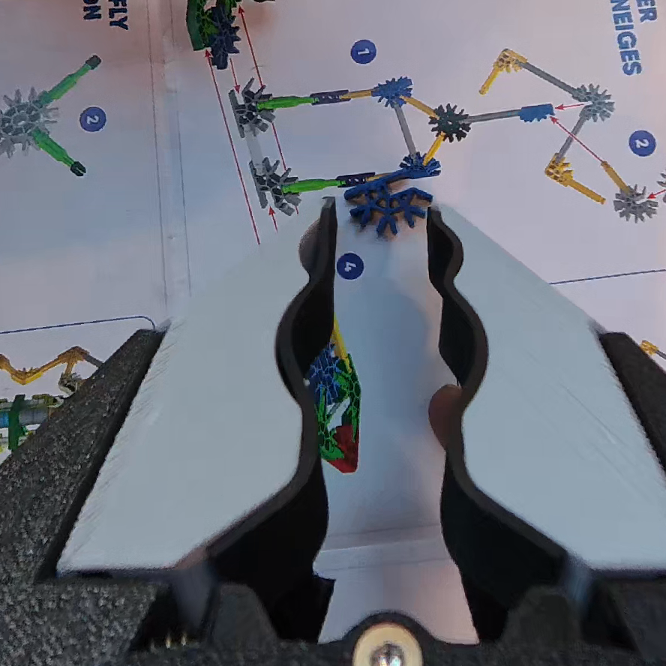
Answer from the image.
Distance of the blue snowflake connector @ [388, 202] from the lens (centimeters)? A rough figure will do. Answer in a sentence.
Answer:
In this image, the depth of the blue snowflake connector @ [388, 202] is roughly 15 cm.
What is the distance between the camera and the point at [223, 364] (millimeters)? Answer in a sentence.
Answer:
The point at [223, 364] lies at roughly 92 mm from the camera.
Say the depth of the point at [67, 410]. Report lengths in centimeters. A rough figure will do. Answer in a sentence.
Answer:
The estimated depth of the point at [67, 410] from the camera is 9 cm.
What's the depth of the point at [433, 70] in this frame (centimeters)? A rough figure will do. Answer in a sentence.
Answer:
Along the camera's viewing axis, the point at [433, 70] is 15 cm out.
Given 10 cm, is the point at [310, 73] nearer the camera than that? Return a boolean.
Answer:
false
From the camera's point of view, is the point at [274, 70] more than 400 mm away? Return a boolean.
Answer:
false
